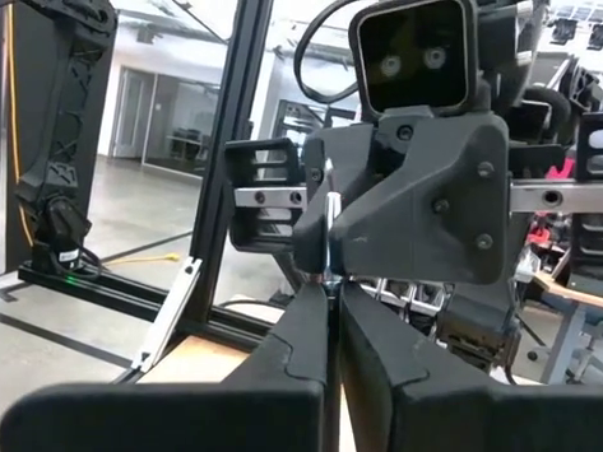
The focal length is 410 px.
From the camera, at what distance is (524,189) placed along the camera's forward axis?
0.489 feet

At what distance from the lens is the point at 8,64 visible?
1830mm

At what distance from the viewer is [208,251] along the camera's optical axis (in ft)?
1.72

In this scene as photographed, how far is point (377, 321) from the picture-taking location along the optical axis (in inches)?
3.10

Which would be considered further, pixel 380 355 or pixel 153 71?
pixel 153 71

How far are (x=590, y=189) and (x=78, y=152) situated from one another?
60.4cm

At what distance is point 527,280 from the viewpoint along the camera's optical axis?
189.9 centimetres

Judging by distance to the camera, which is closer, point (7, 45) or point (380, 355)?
point (380, 355)

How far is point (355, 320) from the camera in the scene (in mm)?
80

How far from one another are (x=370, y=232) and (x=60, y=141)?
0.56 meters

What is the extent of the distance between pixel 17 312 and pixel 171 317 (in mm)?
2020

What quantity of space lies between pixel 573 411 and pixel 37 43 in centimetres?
238.8

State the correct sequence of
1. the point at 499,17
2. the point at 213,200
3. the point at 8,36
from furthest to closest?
the point at 8,36, the point at 213,200, the point at 499,17

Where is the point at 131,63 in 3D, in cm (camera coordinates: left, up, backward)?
(190.2, 183.0, -452.8)

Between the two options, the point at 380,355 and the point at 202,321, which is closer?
the point at 380,355

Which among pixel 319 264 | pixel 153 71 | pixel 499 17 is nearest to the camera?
pixel 319 264

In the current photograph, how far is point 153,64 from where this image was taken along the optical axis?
4.50 meters

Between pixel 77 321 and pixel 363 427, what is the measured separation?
233.3cm

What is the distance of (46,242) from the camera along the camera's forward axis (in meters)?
0.57

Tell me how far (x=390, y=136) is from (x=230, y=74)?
0.38 m

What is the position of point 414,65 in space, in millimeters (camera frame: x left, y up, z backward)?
(-46, 65, -168)

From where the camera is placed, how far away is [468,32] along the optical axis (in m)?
0.16

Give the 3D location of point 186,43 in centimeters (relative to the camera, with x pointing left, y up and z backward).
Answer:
(125.3, 198.8, -442.7)
